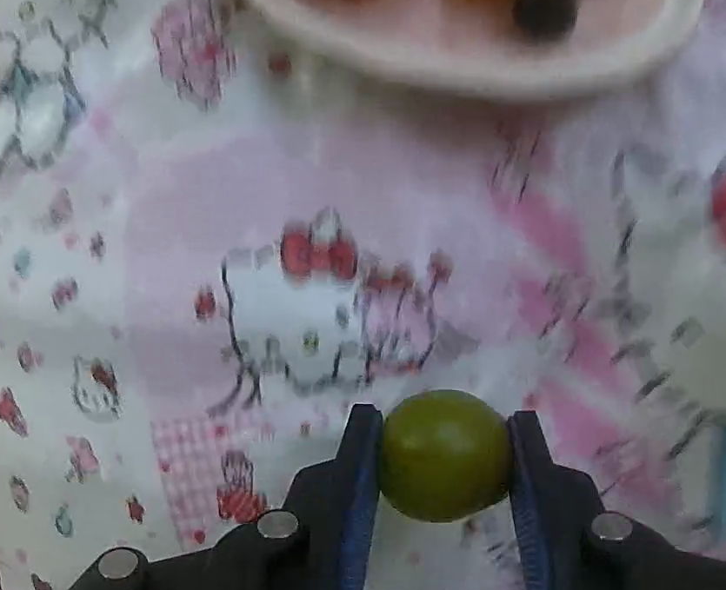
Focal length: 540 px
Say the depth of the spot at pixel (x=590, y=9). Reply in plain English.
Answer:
Close to 7.0 inches.
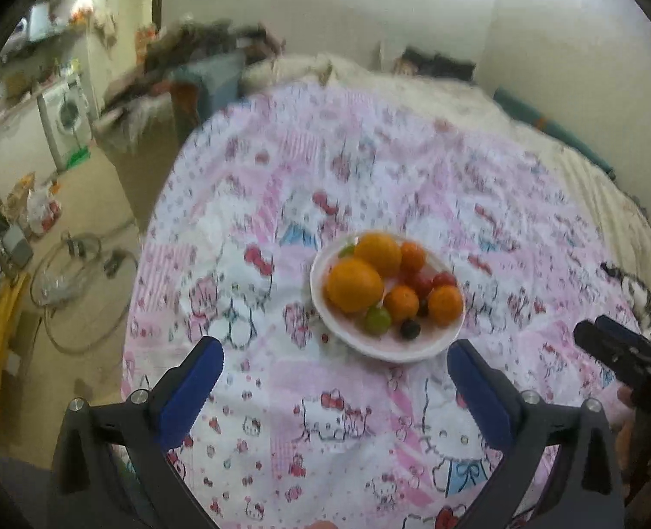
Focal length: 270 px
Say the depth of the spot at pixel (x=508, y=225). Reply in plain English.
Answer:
Close to 17.1 inches.
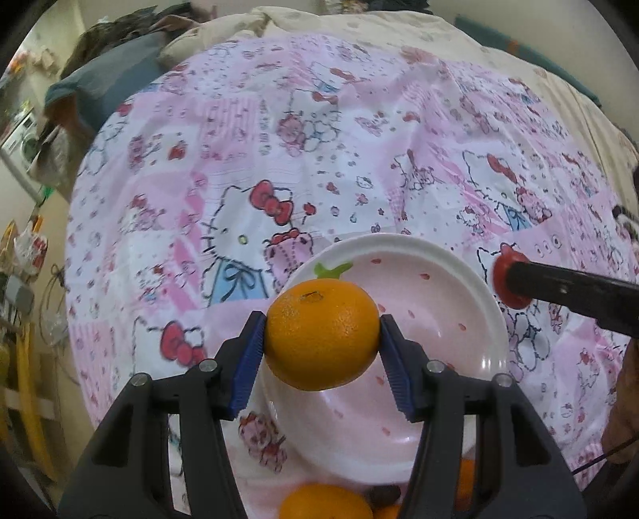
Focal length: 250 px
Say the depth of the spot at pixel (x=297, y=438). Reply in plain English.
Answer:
Close to 5.0 inches.
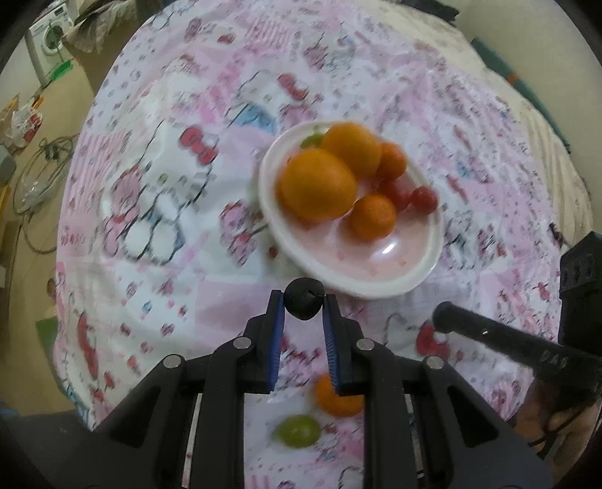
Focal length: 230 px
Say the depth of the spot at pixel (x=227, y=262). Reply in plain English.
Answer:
Close to 6.7 inches.
